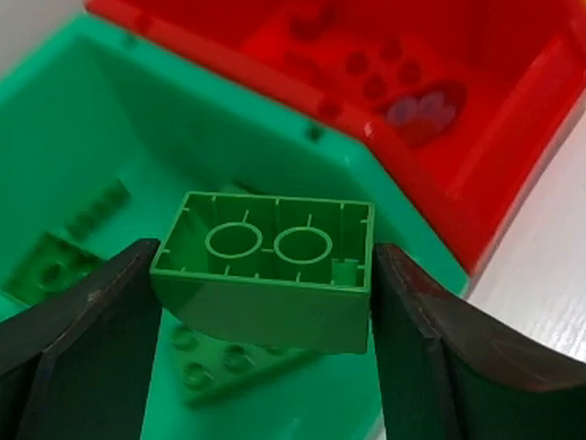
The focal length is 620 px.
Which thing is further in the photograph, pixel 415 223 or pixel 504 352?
pixel 415 223

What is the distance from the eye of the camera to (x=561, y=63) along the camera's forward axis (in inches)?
9.33

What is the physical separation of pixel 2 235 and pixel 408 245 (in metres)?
0.166

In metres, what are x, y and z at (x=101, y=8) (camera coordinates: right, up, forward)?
(-0.077, 0.085, 0.242)

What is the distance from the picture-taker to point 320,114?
19.9 centimetres

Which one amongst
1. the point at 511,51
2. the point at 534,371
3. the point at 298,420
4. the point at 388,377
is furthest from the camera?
the point at 511,51

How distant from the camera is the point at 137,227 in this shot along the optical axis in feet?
0.893

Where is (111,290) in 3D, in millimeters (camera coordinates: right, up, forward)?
(-33, -13, 111)

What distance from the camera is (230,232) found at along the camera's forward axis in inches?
5.62

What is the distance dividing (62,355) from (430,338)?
0.168ft

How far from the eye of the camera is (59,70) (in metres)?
0.241

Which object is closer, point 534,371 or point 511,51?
point 534,371

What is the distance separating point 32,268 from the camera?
24.7 cm

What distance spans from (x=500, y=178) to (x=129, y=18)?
15.3 cm

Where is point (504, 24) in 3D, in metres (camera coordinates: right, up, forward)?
(0.091, 0.084, 0.260)

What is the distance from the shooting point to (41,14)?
0.335m

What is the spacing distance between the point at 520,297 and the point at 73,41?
20.0 cm

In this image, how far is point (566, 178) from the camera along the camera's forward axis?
255 mm

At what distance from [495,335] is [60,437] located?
0.062m

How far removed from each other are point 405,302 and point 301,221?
0.158 ft

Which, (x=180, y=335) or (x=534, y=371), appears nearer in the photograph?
(x=534, y=371)

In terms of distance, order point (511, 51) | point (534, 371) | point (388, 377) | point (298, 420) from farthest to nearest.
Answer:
1. point (511, 51)
2. point (298, 420)
3. point (388, 377)
4. point (534, 371)

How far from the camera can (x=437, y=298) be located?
10.4 cm
